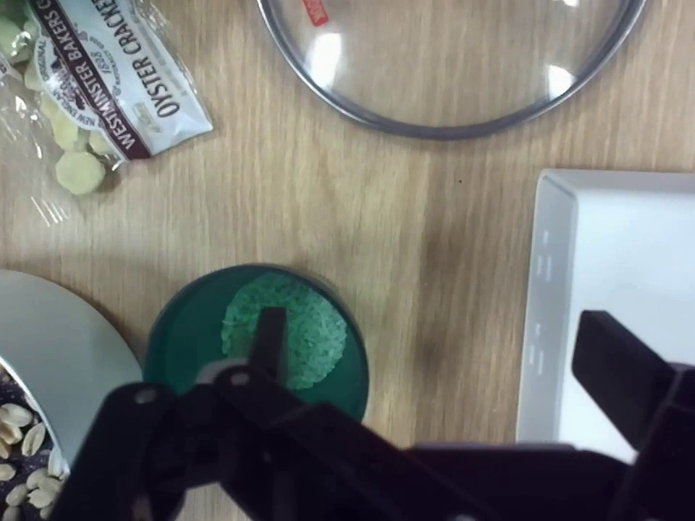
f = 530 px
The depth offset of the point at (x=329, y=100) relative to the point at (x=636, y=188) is 0.038 m.
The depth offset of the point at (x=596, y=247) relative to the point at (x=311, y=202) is -0.058 m.
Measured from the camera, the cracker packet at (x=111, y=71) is 0.233 m away.
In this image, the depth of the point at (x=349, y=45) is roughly 0.240 m.
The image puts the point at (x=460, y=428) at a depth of 0.265 m.
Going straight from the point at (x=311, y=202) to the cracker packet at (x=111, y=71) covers 0.105 m.
